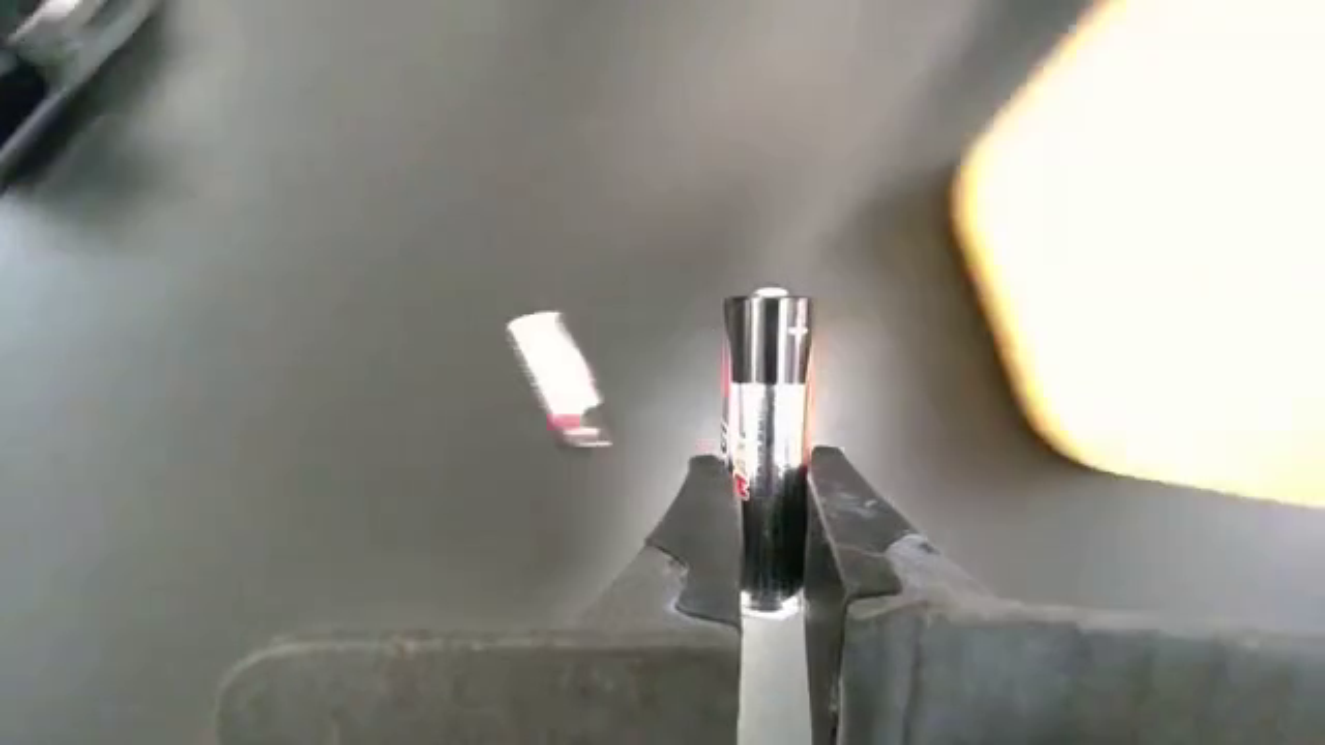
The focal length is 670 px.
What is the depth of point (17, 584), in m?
0.215
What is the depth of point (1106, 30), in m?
0.209
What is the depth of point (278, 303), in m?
0.245
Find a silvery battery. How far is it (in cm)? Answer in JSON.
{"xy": [767, 350], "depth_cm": 11.1}
